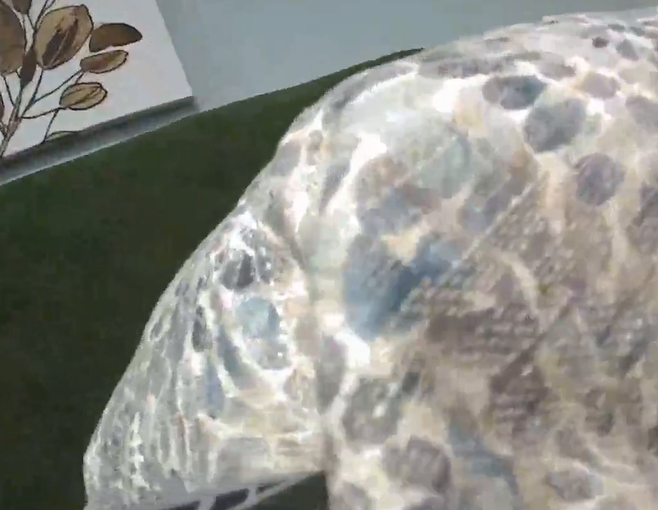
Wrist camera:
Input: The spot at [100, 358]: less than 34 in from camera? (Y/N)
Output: Y
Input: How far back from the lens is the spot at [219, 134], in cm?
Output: 76.4 cm
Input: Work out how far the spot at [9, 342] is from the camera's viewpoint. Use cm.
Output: 60.7 cm
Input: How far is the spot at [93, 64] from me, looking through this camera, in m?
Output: 1.061 m
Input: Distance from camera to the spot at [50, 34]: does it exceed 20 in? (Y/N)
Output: Y
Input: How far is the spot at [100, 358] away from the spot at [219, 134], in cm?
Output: 28.9 cm
